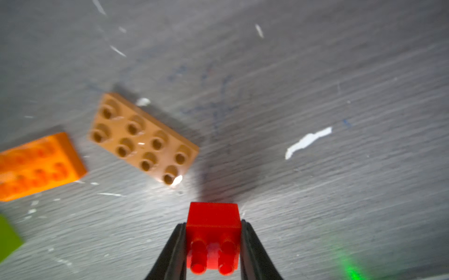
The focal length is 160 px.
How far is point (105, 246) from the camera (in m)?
0.135
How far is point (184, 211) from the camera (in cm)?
12.2
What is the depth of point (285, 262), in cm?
13.5
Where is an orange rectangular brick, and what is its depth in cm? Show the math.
Location: (127, 131)
Opposite edges: (127, 162), (155, 118)
Span in the image = sqrt((155 - 127)^2 + (162 - 118)^2) = 52 px
True span: about 3.2 cm
Distance = focal length * true span / span in the image = 160 * 3.2 / 52 = 9.8 cm
